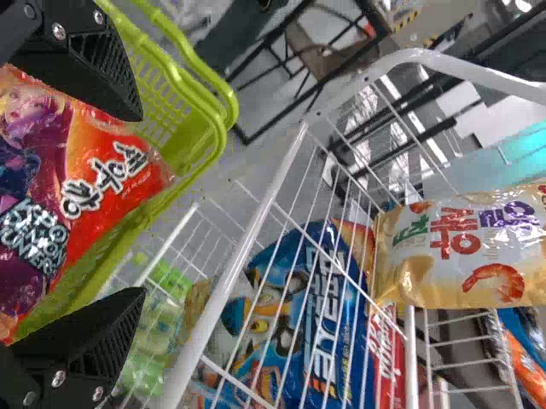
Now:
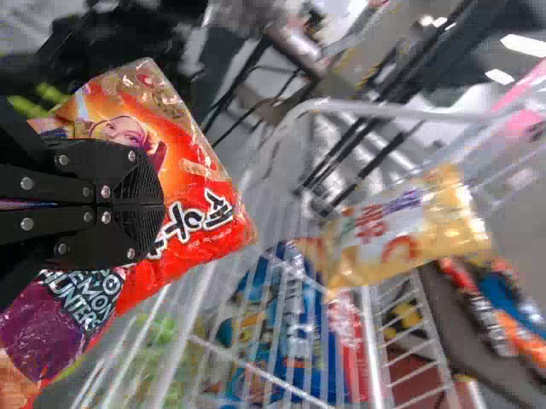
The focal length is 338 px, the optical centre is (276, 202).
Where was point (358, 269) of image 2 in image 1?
[425, 287]
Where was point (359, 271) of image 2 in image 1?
[425, 290]
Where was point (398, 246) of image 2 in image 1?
[494, 276]
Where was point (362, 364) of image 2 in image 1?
[398, 404]
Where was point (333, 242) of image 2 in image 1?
[391, 240]
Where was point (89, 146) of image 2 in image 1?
moved
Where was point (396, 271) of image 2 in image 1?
[481, 305]
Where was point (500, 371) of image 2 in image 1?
[496, 396]
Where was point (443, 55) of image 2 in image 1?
[531, 40]
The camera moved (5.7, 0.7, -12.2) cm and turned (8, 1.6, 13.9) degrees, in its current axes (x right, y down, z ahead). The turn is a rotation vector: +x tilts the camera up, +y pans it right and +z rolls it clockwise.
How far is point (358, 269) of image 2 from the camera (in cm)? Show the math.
In image 1: (425, 287)
Lens distortion: small
Without the rotation = (425, 287) rotated by (-8, -1.6, -13.9) degrees = (441, 298)
Parallax in x = 441 - 358 = 83 px
Pixels from centre = 441 - 276 = 165 px
Depth = (focal length * move right - pixels from centre * move ahead) / parallax = (338 * 5.7 - 165 * (-12.2)) / 83 = (1926.6 - (-2013)) / 83 = 3939.6 / 83 = 47.5 cm
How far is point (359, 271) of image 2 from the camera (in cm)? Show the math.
In image 1: (425, 290)
Lens distortion: small
Without the rotation = (425, 290) rotated by (-8, -1.6, -13.9) degrees = (442, 301)
Parallax in x = 442 - 359 = 83 px
Pixels from centre = 442 - 276 = 166 px
Depth = (focal length * move right - pixels from centre * move ahead) / parallax = (338 * 5.7 - 166 * (-12.2)) / 83 = (1926.6 - (-2025.2)) / 83 = 3951.8 / 83 = 47.6 cm
